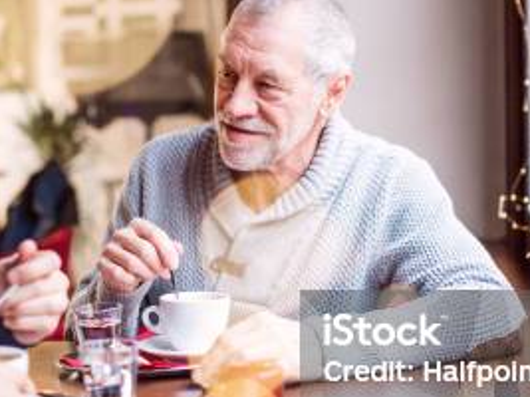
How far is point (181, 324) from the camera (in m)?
1.352
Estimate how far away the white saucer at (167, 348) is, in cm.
140.0
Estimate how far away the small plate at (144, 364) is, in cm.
132.1
